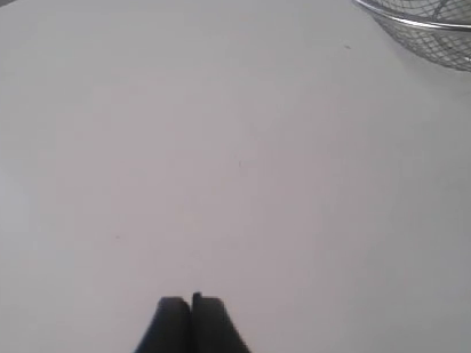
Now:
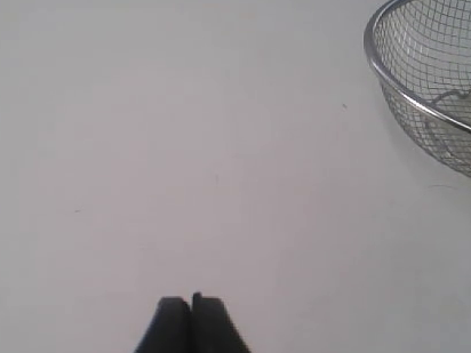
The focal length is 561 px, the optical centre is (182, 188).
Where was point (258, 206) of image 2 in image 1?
[289, 176]
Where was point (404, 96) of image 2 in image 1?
[395, 20]
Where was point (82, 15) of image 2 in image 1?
[75, 52]
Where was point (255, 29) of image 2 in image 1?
[239, 4]
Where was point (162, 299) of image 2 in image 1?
on the gripper
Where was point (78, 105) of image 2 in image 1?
[94, 139]
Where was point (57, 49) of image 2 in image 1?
[61, 93]
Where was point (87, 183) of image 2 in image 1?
[122, 209]
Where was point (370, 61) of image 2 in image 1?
out of view
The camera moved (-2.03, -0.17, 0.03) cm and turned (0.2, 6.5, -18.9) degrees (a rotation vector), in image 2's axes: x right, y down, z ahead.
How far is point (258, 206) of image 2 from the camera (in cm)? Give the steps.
Match in image 1: (289, 176)
Lens distortion: small
Corrected for the turn = (289, 176) rotated by (-0.2, -6.5, 18.9) degrees = (223, 203)
Shift in x = 223 - 258 = -35 px
Pixels from centre = 223 - 182 = 41 px
Depth = (focal length * move right - pixels from centre * move ahead) / shift = (561 * (-2.03) - 41 * 0.03) / (-35) = (-1138.83 - 1.23) / (-35) = -1140.06 / (-35) = 32.6 cm
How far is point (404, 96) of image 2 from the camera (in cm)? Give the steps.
Match in image 1: (395, 20)
Lens distortion: small
Corrected for the turn = (395, 20) rotated by (-0.2, -6.5, 18.9) degrees = (366, 93)
Shift in x = 366 - 404 = -38 px
Pixels from centre = 366 - 182 = 184 px
Depth = (focal length * move right - pixels from centre * move ahead) / shift = (561 * (-2.03) - 184 * 0.03) / (-38) = (-1138.83 - 5.52) / (-38) = -1144.35 / (-38) = 30.1 cm
